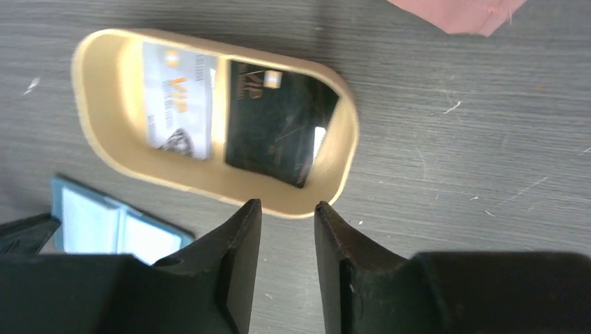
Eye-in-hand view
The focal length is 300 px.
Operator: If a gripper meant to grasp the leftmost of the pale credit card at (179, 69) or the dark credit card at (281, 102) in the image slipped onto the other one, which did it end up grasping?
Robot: the dark credit card
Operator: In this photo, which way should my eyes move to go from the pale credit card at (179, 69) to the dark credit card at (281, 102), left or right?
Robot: right
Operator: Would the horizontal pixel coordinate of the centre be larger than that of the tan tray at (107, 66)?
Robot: yes
